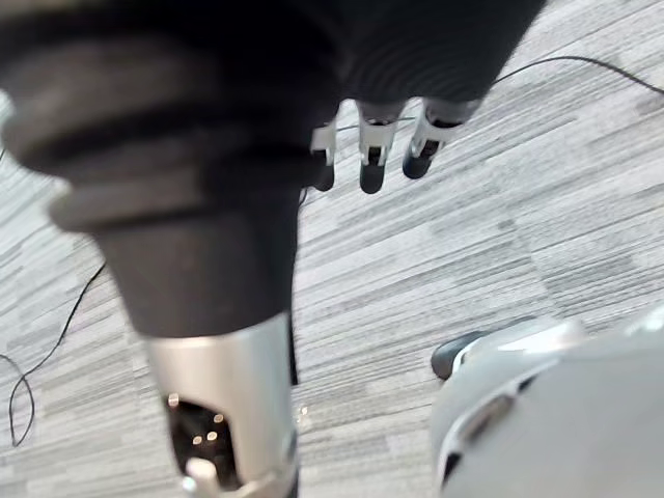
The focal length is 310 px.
est. distance the surface at (621, 453) to the surface at (585, 298): 45.4 centimeters
estimated depth of the surface at (52, 402): 85.7 centimeters
the surface at (639, 196) distance to camera: 44.9 centimeters
proximity winner the surface at (533, 181) vs the surface at (621, 453): the surface at (621, 453)
est. distance the surface at (423, 62) to the surface at (639, 196): 58.3 centimeters
depth reading for the surface at (585, 298): 45.9 centimeters
distance camera to the surface at (423, 62): 7.0 centimeters
